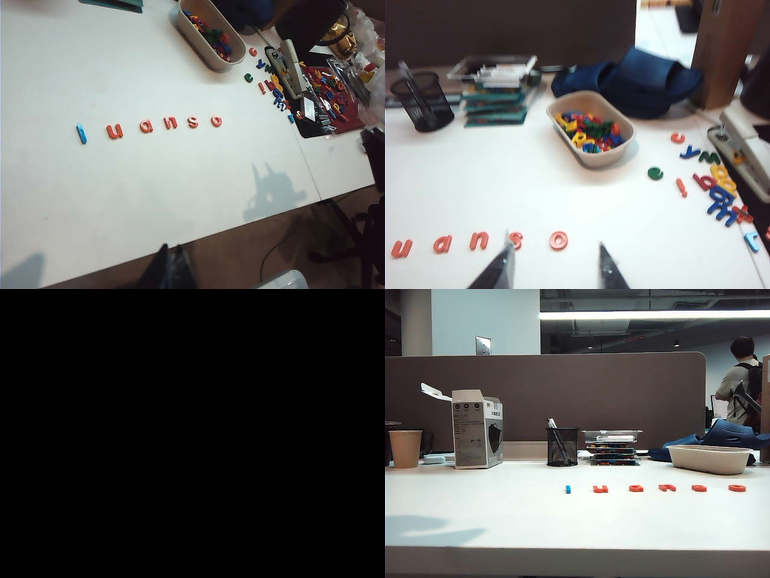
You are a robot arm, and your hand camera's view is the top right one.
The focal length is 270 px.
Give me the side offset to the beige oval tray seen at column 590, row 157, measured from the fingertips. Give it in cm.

1.8 cm right

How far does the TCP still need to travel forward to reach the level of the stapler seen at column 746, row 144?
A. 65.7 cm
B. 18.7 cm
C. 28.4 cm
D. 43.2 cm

C

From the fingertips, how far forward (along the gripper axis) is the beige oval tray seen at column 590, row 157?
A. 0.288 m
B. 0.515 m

A

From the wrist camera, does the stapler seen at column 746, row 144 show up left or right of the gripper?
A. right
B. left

A

